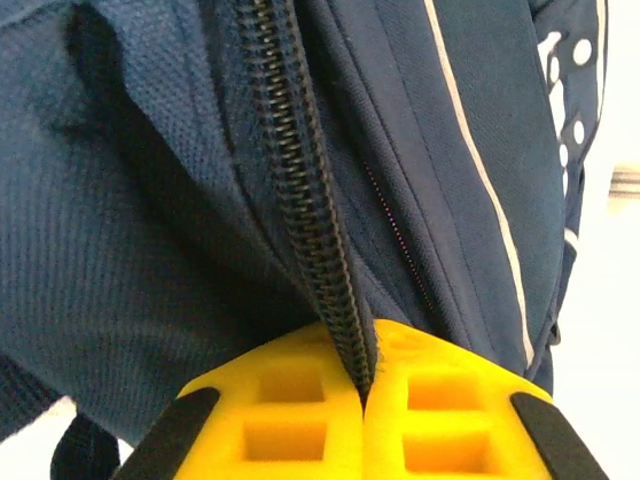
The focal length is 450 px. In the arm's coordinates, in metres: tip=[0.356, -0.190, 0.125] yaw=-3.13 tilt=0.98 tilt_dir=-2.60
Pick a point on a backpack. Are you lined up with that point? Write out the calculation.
Backpack: at (271, 101)
Spot straight below the gripper: (348, 337)
Error right in the picture ≈ -0.034 m
Error up in the picture ≈ 0.045 m
Picture right, in the arm's axes = (cos(yaw), sin(yaw)) = (cos(-3.13), sin(-3.13)) = (-1.000, -0.012)
Picture up, in the arm's axes = (-sin(yaw), cos(yaw)) = (0.012, -1.000)
Move = error right · picture right + error up · picture up = -0.034 · (-1.000, -0.012) + 0.045 · (0.012, -1.000) = (0.035, -0.045) m
New position = tip + move = (0.356, -0.190) + (0.035, -0.045) = (0.391, -0.235) m
Length of the move = √(0.035² + (-0.045)²) = 0.057 m
Lined up (within 0.02 m)? 0.057 ≥ 0.02, so no
